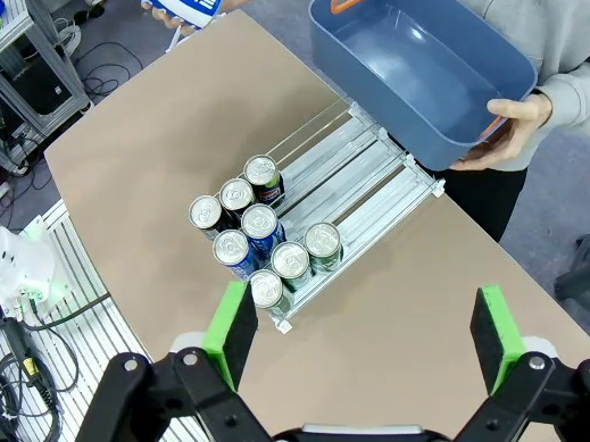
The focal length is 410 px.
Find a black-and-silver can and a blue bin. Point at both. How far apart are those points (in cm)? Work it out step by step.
Black-and-silver can: at (324, 245), depth ≈ 55.5 cm
Blue bin: at (407, 50), depth ≈ 60.6 cm
Offset across the image ≈ 31.5 cm
Depth offset = 60.6 − 55.5 = 5.1 cm
Total distance = √(offset across the image² + depth offset²) = √(31.5² + 5.1²) = 31.9 cm
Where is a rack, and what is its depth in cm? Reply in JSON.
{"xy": [351, 180], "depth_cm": 74.2}
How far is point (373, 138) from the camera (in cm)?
77.9
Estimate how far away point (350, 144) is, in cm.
77.1
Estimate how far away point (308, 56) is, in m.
1.97
